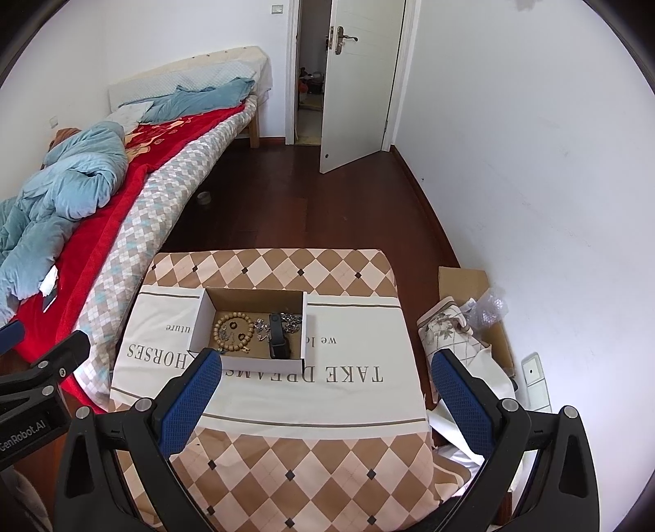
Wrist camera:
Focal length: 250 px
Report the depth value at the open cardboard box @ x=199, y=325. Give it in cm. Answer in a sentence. The open cardboard box @ x=199, y=325 lies at roughly 37.4 centimetres from the camera.
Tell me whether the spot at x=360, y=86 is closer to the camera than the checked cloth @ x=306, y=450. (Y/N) N
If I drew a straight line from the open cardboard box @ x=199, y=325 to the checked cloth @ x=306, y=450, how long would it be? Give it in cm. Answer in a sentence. Taking depth into account, the open cardboard box @ x=199, y=325 and the checked cloth @ x=306, y=450 are 26.1 centimetres apart.
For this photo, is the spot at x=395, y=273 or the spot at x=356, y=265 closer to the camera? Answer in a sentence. Of the spot at x=395, y=273 and the spot at x=356, y=265, the lower depth value goes to the spot at x=356, y=265.
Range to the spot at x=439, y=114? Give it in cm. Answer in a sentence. In camera coordinates, the spot at x=439, y=114 has a depth of 115.3 centimetres.
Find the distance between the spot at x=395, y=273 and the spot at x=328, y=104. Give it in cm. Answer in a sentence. The distance separating the spot at x=395, y=273 and the spot at x=328, y=104 is roughly 109.7 centimetres.
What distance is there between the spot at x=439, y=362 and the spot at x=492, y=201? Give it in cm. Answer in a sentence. The vector from the spot at x=439, y=362 to the spot at x=492, y=201 has a length of 101.1 centimetres.
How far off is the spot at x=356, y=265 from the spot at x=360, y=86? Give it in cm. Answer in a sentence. The estimated distance from the spot at x=356, y=265 to the spot at x=360, y=86 is 151.8 centimetres.
